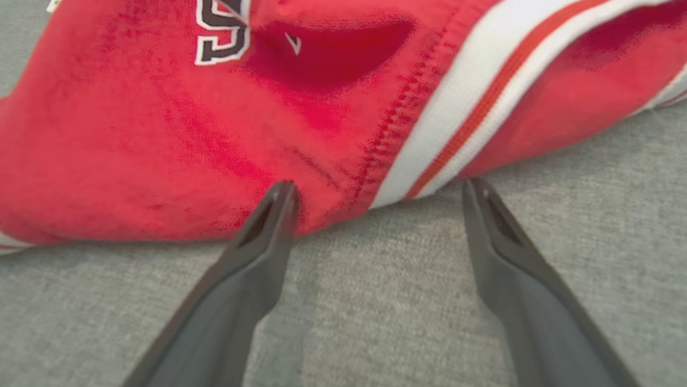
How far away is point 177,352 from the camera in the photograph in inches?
2.60

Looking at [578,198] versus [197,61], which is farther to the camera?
[197,61]

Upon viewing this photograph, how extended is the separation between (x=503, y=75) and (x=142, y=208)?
0.098m

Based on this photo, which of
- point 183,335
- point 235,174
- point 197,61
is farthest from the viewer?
point 197,61

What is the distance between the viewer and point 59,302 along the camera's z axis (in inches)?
4.77

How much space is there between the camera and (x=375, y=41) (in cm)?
9.7

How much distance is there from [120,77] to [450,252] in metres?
0.119

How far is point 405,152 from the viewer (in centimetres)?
9.6

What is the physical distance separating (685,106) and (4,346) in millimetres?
207

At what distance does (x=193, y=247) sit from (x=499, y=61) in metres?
0.095

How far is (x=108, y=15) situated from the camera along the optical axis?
14.8 centimetres

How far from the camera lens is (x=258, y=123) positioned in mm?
120

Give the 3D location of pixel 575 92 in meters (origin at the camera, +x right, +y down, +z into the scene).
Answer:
(0.057, -0.025, 0.097)

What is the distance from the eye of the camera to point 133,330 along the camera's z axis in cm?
11.2

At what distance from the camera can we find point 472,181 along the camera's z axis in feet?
0.325

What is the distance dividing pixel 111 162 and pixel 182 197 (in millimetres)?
26

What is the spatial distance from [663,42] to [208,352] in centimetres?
12.8

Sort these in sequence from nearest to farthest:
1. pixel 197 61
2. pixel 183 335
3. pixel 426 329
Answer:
1. pixel 183 335
2. pixel 426 329
3. pixel 197 61

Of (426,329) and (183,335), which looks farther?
(426,329)

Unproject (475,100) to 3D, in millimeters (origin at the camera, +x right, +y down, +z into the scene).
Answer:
(30, -21, 90)

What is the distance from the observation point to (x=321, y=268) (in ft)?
0.360

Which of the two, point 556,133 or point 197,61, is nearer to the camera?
point 556,133

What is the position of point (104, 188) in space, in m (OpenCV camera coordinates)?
(-0.065, -0.001, 0.116)
